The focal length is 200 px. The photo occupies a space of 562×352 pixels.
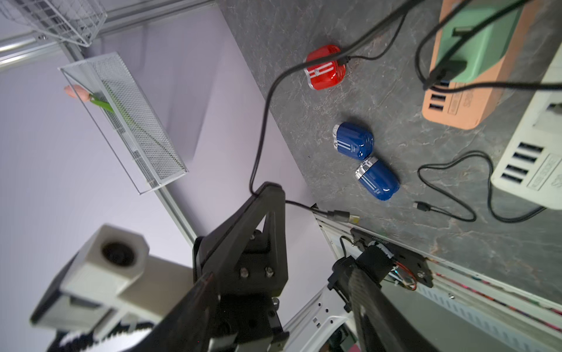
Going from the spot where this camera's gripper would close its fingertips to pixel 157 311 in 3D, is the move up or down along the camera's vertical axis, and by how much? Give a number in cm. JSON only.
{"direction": "down", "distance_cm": 2.6}

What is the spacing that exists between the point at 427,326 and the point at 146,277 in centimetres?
62.0

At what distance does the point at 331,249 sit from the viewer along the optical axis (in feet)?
2.58

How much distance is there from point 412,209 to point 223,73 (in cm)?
60.7

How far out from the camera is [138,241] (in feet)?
0.42

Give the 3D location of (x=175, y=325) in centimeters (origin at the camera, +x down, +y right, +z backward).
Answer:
(5.0, -3.7, -6.9)

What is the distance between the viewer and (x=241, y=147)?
65.1 cm

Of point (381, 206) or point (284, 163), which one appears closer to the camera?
point (381, 206)

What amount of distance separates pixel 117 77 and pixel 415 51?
1.815 feet

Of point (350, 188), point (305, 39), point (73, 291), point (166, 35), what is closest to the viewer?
point (73, 291)

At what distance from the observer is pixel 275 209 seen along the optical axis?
0.467 ft

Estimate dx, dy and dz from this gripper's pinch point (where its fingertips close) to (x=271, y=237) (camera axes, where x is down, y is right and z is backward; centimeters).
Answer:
(-0.6, -0.9, -4.9)

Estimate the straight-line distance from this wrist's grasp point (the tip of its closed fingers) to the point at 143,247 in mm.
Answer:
96

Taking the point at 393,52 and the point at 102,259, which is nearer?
the point at 102,259

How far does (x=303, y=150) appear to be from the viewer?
0.56 m

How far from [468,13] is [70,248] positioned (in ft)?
2.64

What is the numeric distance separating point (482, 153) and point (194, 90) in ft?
2.14

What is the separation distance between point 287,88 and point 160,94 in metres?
0.38

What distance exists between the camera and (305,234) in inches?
29.53

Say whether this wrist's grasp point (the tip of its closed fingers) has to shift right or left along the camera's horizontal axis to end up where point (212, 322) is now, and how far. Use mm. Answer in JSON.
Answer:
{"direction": "left", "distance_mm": 36}

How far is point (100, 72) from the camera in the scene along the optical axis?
1.360 feet

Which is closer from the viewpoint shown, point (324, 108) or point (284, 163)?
point (324, 108)

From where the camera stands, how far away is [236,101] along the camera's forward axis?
64.0cm

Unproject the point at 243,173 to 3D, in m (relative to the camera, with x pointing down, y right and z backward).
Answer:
(0.007, -0.129, -0.655)

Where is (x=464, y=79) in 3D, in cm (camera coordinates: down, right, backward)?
(-5.8, 12.3, -13.3)

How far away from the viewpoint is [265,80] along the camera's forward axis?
54.1cm

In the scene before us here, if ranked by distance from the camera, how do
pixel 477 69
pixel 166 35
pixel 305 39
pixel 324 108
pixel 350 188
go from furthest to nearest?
pixel 166 35
pixel 350 188
pixel 324 108
pixel 305 39
pixel 477 69
